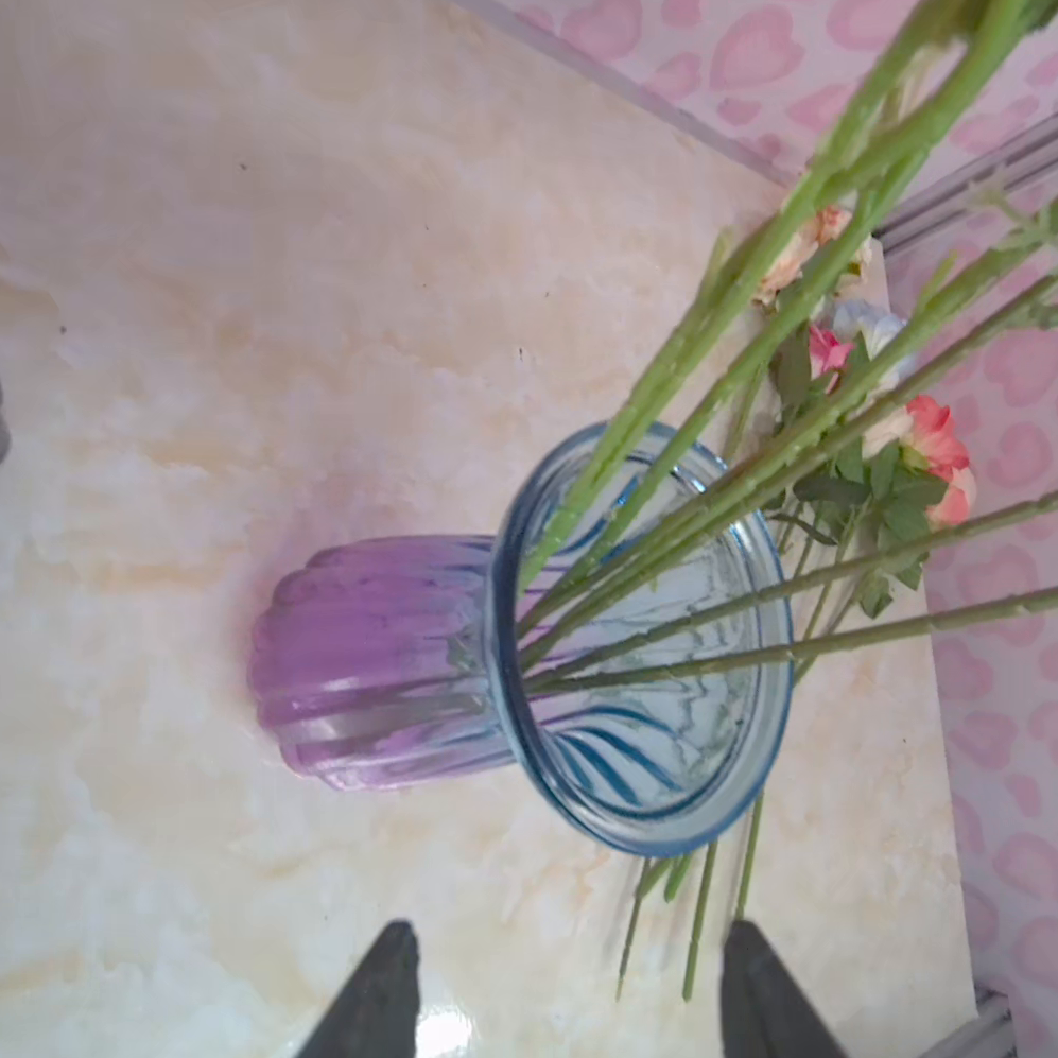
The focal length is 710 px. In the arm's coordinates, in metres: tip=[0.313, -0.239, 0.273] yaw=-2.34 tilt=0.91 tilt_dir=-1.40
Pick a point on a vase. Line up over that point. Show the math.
Vase: pixel (391, 694)
Where the gripper would land: (176, 807)
Error right in the picture ≈ 0.041 m
Error up in the picture ≈ 0.040 m
Picture right, in the arm's axes = (cos(yaw), sin(yaw)) = (cos(-2.34), sin(-2.34)) = (-0.696, -0.718)
Picture up, in the arm's axes = (-sin(yaw), cos(yaw)) = (0.718, -0.696)
Move = error right × picture right + error up × picture up = 0.041 × (-0.696, -0.718) + 0.040 × (0.718, -0.696) = (0.000, -0.057) m
New position = tip + move = (0.313, -0.239) + (0.000, -0.057) = (0.313, -0.296) m
Length of the move = √(0.000² + (-0.057)²) = 0.057 m
Lined up to begin with (within 0.02 m)? 0.057 ≥ 0.02, so no
